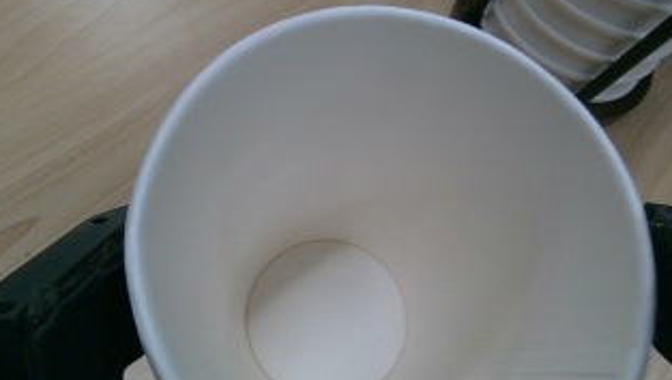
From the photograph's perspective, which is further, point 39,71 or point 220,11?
point 220,11

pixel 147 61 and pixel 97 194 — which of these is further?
pixel 147 61

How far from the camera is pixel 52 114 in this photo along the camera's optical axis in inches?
7.58

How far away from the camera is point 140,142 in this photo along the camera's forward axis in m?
0.193

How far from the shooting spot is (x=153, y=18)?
0.220 meters

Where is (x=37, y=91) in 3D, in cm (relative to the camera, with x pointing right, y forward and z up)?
(-12.3, 19.6, 4.1)

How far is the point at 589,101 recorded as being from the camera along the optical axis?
21.6 cm

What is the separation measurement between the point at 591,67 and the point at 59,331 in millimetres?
209

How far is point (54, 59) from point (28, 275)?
0.567 ft

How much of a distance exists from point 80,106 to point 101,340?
0.155 m

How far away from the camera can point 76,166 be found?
0.185 meters

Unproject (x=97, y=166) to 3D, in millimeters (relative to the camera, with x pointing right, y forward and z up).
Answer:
(-94, 186, 9)

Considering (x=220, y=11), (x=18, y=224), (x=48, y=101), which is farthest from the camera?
(x=220, y=11)

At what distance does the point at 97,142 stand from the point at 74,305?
0.473 feet

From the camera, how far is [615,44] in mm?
182

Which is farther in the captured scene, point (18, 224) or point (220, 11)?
point (220, 11)

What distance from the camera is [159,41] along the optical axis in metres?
0.215

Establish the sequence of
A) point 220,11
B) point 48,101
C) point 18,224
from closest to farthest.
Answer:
point 18,224 < point 48,101 < point 220,11

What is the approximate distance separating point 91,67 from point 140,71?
0.020 metres

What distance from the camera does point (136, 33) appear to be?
0.706 ft

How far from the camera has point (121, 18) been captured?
8.55 inches

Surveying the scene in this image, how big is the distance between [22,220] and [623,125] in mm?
273

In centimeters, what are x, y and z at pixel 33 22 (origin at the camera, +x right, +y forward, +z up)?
(-13.3, 20.9, 7.3)
